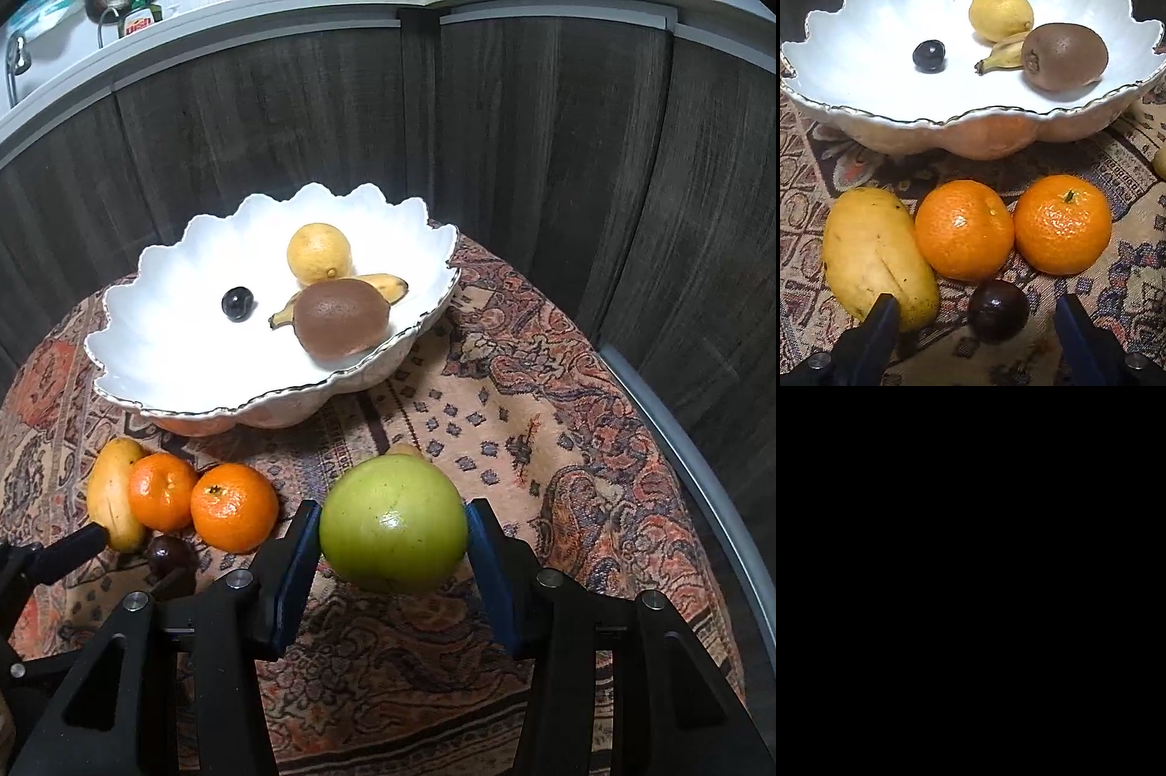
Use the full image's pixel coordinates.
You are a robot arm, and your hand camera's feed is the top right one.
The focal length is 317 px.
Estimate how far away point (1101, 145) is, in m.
0.198
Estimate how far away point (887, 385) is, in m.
0.123
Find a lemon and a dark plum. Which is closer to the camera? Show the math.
Lemon: at (1000, 14), depth ~ 22.5 cm
Dark plum: at (997, 310), depth ~ 12.4 cm
Comparison: 12.4 < 22.5
Closer to the camera: dark plum
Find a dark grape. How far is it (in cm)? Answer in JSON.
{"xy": [929, 55], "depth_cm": 22.9}
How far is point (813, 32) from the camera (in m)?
0.204
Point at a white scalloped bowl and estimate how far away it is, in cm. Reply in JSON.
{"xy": [858, 38], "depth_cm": 24.1}
